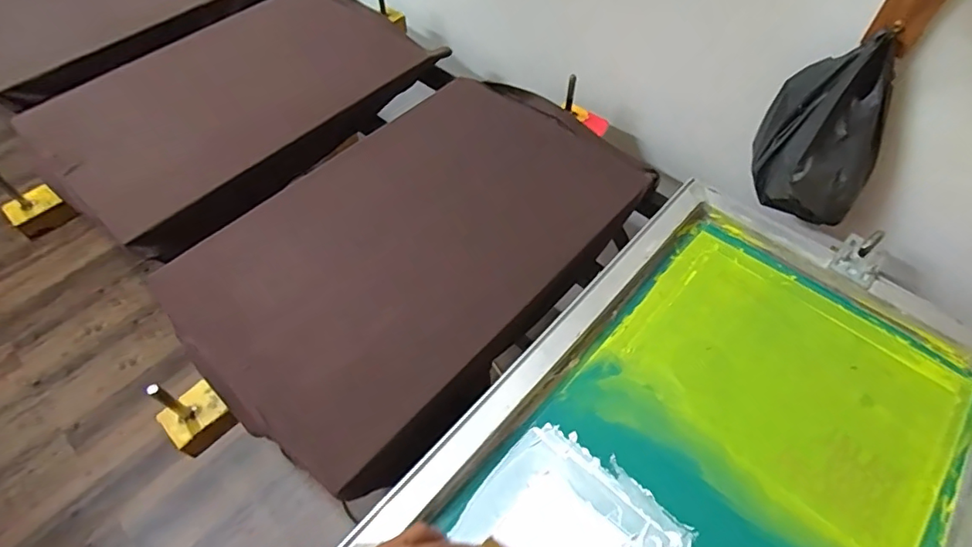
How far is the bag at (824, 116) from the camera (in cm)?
66.3
